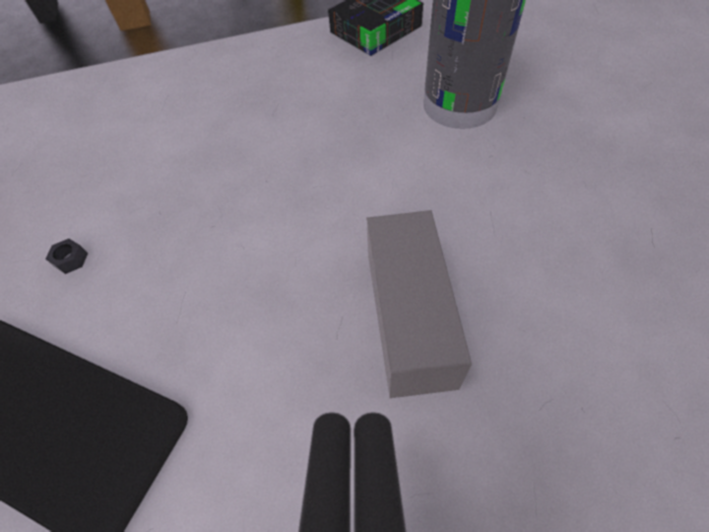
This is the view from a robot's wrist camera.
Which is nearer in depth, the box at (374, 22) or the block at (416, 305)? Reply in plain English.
The closer one is the block.
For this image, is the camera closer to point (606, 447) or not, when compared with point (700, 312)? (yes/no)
Yes
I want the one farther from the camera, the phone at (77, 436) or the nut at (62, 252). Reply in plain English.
The nut, by depth.
